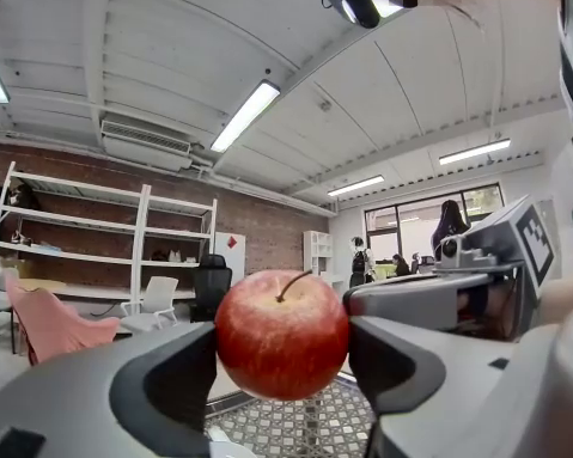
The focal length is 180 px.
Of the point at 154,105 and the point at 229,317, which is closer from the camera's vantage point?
the point at 229,317

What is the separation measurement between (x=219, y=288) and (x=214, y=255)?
15.48 inches

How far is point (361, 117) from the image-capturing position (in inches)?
75.22

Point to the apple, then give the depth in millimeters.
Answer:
(284, 334), 85 millimeters

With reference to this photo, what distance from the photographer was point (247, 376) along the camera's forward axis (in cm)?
8.2

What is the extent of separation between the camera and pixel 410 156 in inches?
104.07

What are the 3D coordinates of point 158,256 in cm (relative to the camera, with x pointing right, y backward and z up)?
(-156.3, -189.5, -33.3)

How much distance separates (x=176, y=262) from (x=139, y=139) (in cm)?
158.8

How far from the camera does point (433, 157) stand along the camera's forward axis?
8.487 feet

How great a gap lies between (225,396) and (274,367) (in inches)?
21.12

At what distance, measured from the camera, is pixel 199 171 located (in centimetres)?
257.5

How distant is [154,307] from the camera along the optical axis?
4.812ft

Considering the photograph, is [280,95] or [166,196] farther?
[166,196]

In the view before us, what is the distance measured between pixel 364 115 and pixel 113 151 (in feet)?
10.547

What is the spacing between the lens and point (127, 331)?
1300 mm

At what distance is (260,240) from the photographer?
3530 millimetres

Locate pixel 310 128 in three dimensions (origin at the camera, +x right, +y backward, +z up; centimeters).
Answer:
(31.6, -215.0, 128.3)

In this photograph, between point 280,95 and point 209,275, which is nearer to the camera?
point 280,95
